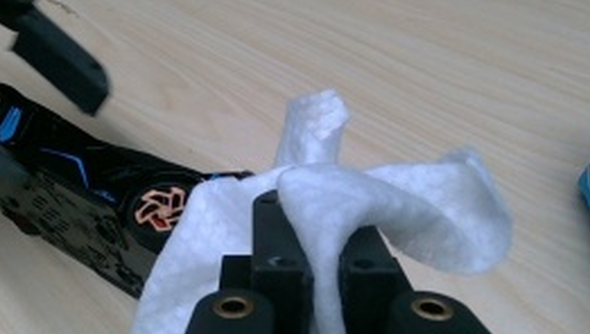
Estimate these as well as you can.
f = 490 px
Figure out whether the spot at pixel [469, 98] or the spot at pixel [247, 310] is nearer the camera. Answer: spot at pixel [247, 310]
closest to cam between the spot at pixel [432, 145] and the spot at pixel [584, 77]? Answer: spot at pixel [432, 145]
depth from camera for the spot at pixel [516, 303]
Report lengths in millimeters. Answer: 197
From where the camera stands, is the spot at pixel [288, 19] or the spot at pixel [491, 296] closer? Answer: spot at pixel [491, 296]
